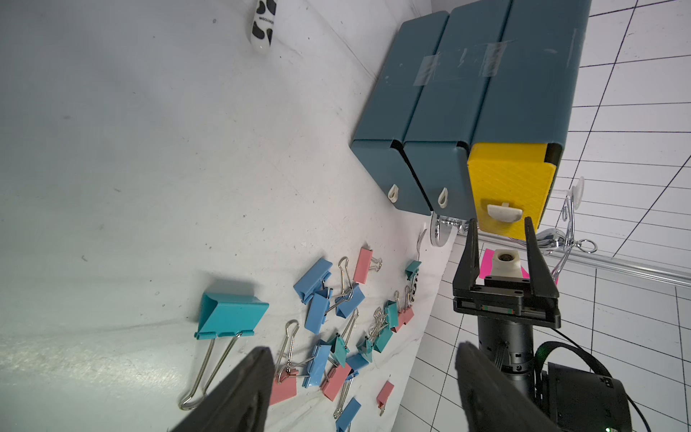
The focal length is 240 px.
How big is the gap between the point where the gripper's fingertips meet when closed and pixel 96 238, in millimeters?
171

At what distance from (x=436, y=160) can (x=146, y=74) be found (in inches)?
9.93

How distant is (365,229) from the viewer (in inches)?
15.66

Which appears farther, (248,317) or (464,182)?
(464,182)

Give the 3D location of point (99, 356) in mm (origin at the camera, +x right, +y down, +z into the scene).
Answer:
(-168, 85, 157)

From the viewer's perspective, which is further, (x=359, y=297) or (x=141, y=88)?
(x=359, y=297)

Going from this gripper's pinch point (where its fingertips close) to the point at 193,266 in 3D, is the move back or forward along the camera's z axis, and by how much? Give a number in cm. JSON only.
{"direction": "forward", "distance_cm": 9.9}

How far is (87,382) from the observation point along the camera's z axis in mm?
155

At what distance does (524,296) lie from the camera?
23.1cm

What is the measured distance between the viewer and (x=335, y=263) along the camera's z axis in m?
0.347

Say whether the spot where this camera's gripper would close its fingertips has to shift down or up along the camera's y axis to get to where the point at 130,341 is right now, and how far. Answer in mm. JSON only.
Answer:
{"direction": "down", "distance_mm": 30}

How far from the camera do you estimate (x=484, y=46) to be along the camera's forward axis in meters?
0.265

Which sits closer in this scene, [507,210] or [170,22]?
[170,22]

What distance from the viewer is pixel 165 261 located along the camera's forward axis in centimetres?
17.8

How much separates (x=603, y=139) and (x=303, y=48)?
638mm

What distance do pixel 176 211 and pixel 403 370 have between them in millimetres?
719

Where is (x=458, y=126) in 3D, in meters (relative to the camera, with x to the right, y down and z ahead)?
(0.102, -0.086, 0.245)

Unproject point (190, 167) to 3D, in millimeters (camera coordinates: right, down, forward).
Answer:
(-124, -35, 180)

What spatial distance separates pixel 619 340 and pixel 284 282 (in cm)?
93.9

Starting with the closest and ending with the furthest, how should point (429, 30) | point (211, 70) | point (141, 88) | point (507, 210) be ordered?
point (141, 88), point (211, 70), point (507, 210), point (429, 30)

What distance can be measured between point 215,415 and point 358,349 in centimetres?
41.6

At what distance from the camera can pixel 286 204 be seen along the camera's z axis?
0.258 meters

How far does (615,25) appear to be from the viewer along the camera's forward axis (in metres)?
0.384

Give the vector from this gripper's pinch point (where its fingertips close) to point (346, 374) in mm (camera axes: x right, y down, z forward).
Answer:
(-17, 186, 294)

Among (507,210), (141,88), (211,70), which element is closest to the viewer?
(141,88)

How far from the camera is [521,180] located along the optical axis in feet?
0.757

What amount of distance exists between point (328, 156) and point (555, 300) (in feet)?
0.879
